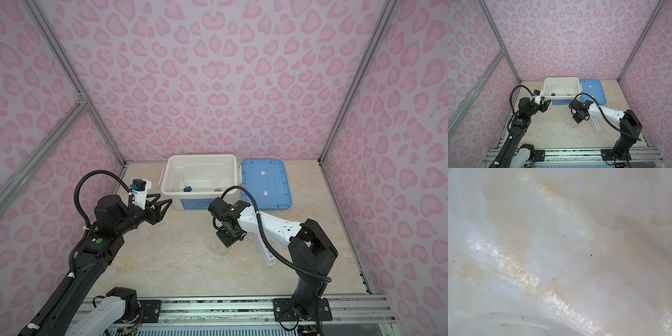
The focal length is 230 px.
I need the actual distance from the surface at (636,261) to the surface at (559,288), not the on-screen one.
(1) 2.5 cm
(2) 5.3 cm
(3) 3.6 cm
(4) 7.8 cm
2
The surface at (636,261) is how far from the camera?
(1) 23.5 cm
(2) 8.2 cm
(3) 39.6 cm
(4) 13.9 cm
4
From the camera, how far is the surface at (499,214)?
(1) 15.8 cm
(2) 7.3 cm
1
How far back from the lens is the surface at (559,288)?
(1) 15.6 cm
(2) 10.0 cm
1
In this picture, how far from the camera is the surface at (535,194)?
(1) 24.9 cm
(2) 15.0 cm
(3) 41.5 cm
2
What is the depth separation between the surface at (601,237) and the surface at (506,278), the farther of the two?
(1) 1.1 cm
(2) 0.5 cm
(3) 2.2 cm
3
